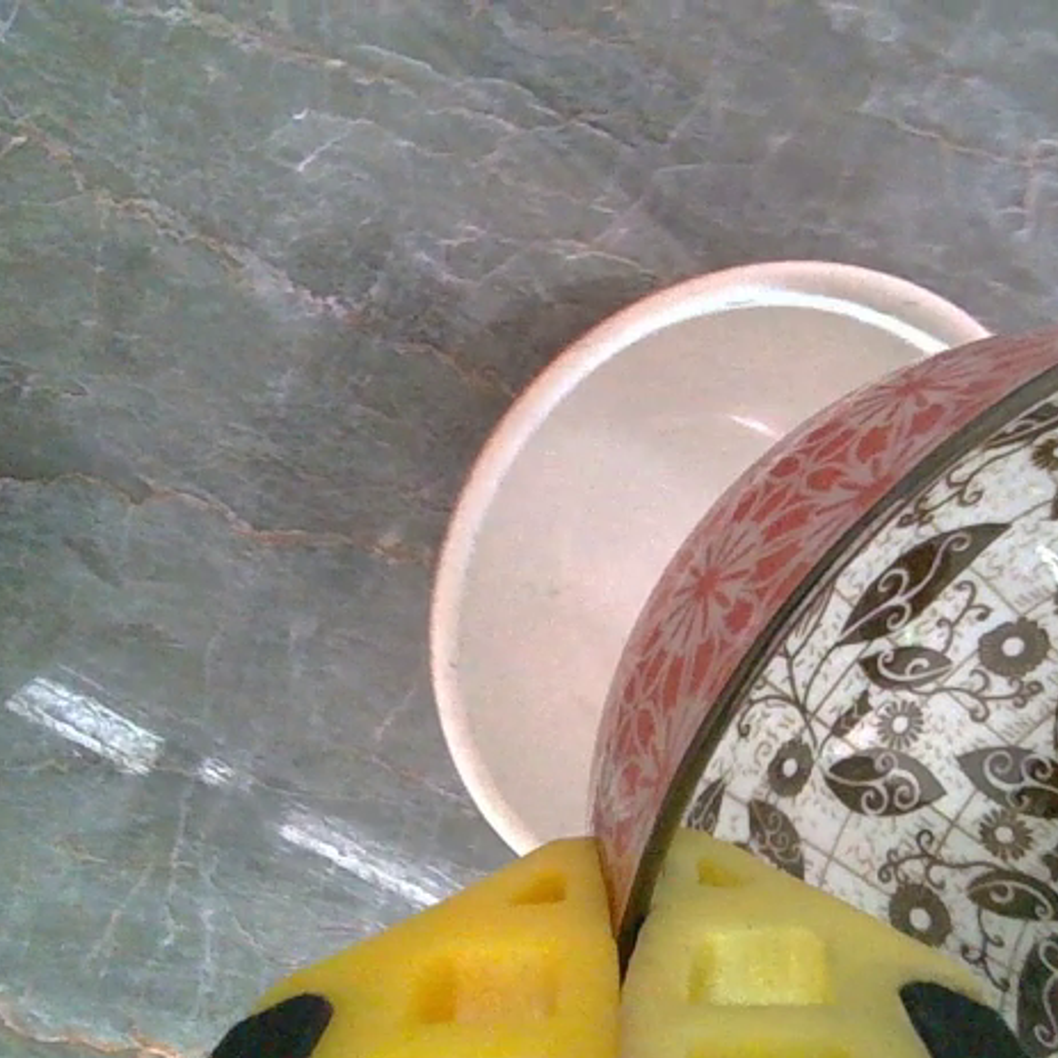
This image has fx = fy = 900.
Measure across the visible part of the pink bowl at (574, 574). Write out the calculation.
Actual size ≈ 10.1 cm
Edge pixels: (446, 742), (835, 263)
Size in the image = √((835 − 446)² + (742 − 263)²) = 617 px
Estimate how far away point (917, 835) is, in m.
0.143
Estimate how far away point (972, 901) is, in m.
0.140
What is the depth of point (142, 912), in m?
0.195
